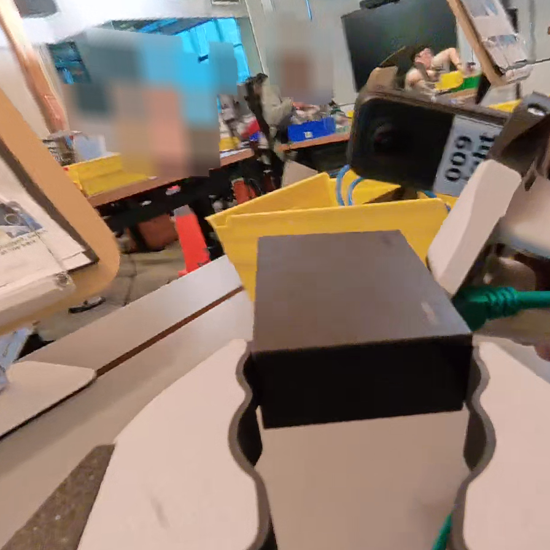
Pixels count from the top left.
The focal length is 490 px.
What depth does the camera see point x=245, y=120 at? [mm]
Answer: 4446mm, roughly.
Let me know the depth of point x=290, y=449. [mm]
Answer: The depth is 302mm.
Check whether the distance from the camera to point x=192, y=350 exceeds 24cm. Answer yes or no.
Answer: yes
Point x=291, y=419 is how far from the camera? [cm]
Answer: Looks like 11.8cm.
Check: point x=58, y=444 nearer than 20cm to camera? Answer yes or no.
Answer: no
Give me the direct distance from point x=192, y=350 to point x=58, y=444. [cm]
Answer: roughly 15.3cm
